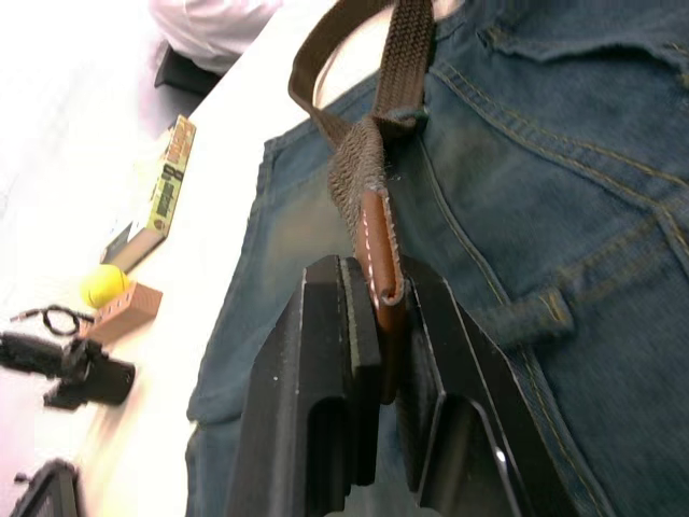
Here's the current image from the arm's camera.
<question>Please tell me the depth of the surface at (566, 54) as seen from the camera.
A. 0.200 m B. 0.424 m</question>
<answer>A</answer>
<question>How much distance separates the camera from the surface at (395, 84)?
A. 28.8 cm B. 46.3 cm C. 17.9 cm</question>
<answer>A</answer>
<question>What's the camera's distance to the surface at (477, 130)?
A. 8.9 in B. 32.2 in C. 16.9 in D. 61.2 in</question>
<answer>A</answer>
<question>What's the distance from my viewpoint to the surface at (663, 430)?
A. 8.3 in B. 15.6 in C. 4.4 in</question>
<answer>C</answer>
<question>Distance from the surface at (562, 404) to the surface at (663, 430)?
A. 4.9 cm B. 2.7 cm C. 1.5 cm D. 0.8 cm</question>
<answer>B</answer>
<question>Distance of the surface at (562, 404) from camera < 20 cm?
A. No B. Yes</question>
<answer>B</answer>
